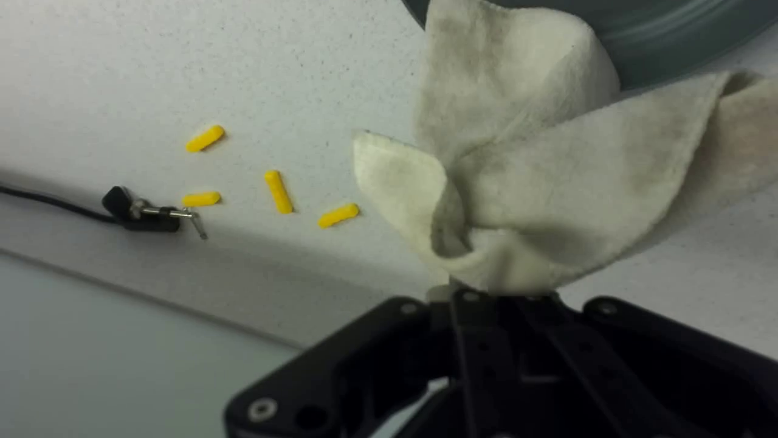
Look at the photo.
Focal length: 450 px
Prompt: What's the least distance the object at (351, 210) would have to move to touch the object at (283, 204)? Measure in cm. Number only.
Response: 3.3

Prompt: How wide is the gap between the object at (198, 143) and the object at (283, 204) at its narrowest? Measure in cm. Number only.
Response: 5.9

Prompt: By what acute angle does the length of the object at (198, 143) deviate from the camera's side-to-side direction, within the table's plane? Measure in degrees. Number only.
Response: 31

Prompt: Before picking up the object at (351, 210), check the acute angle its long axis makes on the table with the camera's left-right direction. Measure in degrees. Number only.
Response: 35

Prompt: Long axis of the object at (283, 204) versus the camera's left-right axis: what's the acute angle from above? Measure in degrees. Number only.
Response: 75

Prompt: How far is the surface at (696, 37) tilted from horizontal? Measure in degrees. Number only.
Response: 8

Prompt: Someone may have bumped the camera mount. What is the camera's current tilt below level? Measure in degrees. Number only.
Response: 46

